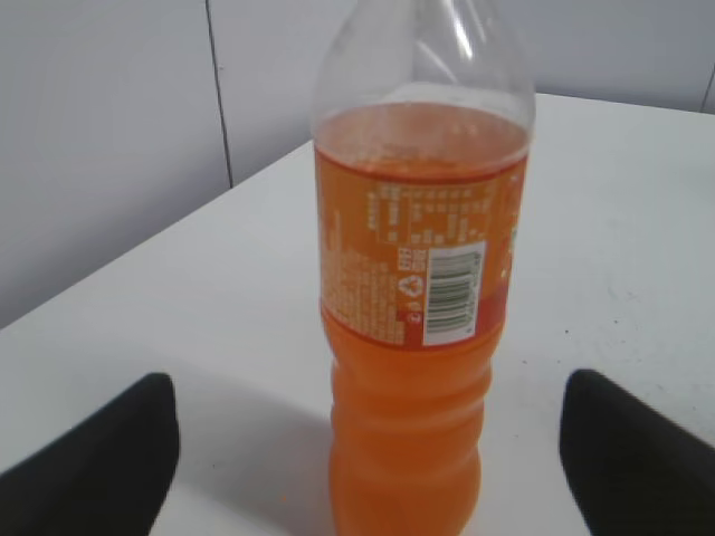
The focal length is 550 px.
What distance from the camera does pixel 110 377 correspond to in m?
0.301

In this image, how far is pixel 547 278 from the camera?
1.290ft

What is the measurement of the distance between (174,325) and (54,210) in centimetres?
11.9

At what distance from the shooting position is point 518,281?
0.389 metres

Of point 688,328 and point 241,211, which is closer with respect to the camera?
point 688,328

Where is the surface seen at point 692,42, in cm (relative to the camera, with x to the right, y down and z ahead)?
(41.8, -25.8, 69.2)

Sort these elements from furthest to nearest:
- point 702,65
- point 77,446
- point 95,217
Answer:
point 702,65 → point 95,217 → point 77,446

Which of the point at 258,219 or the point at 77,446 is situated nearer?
the point at 77,446

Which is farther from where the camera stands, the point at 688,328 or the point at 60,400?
the point at 688,328

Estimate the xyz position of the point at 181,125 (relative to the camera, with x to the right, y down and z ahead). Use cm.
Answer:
(-14.6, -10.3, 45.8)

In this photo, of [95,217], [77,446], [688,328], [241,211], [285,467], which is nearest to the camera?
[77,446]

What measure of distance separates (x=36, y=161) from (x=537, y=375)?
33.4 cm

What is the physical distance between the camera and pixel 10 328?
33.1cm

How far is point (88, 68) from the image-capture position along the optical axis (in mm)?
372

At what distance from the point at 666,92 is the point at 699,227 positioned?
35.7cm

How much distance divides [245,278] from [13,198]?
15.1cm

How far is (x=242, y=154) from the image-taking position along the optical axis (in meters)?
0.530

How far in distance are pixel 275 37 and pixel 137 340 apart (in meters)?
0.333

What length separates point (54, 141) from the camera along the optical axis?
362 mm

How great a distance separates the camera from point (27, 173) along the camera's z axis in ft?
1.147

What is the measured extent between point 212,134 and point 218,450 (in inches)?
12.15

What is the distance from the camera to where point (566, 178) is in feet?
1.746

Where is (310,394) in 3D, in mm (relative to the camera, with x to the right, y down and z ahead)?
(-26, 78, 296)
